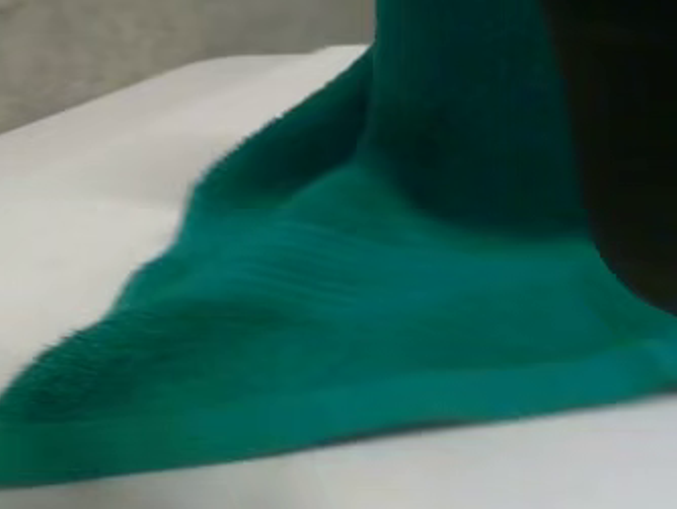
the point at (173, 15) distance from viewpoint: 85.3 centimetres
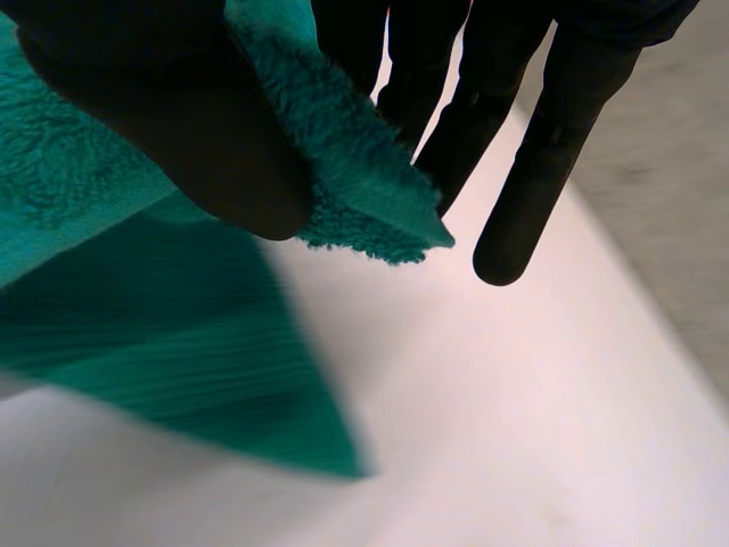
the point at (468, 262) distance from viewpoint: 37.7 centimetres
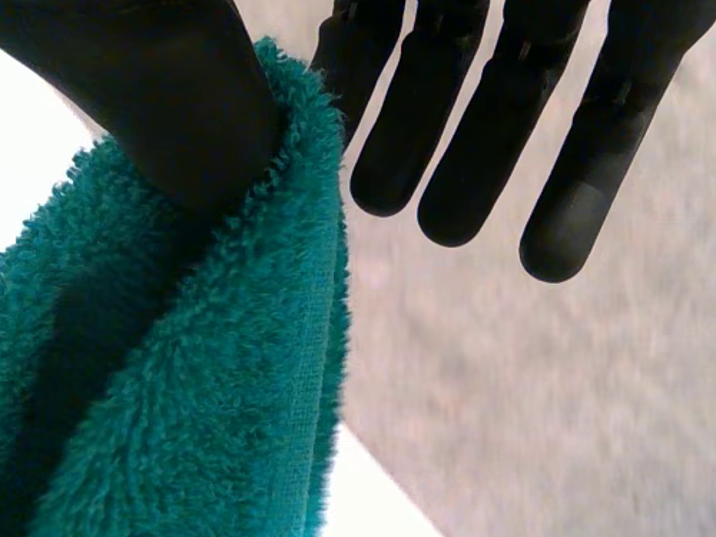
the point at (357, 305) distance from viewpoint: 70.7 centimetres
